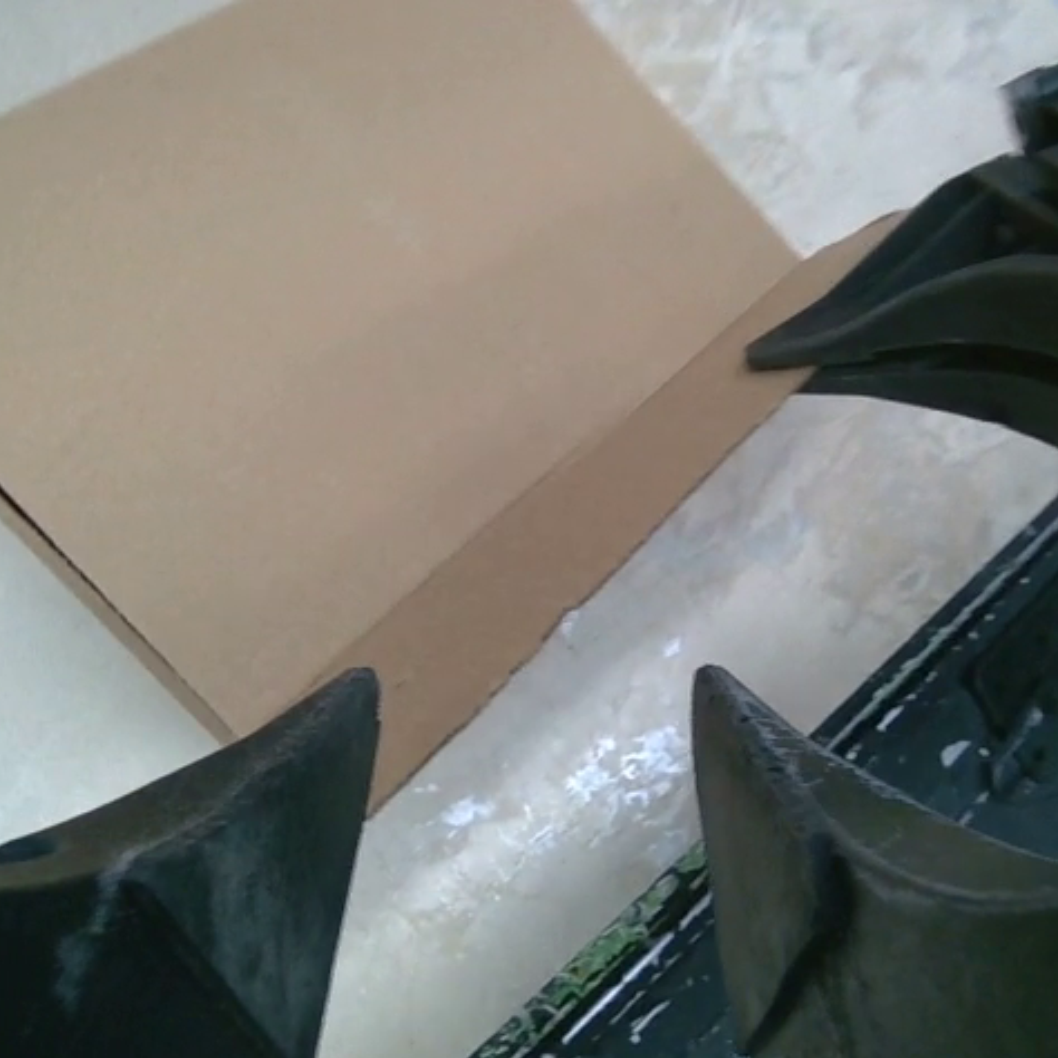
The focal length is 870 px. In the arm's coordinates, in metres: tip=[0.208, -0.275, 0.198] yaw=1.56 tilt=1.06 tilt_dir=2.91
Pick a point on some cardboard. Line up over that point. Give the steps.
Cardboard: at (315, 322)
Going straight down, the gripper lands at: (406, 698)
Error right in the picture ≈ -0.032 m
Error up in the picture ≈ 0.112 m
Picture right, in the arm's axes = (cos(yaw), sin(yaw)) = (cos(1.56), sin(1.56)) = (0.011, 1.000)
Picture up, in the arm's axes = (-sin(yaw), cos(yaw)) = (-1.000, 0.011)
Move = error right × picture right + error up × picture up = -0.032 × (0.011, 1.000) + 0.112 × (-1.000, 0.011) = (-0.112, -0.031) m
Goal = tip + move = (0.208, -0.275) + (-0.112, -0.031) = (0.096, -0.306) m
Length of the move = √((-0.112)² + (-0.031)²) = 0.116 m
Lined up before the move (within 0.02 m)? 0.116 ≥ 0.02, so no
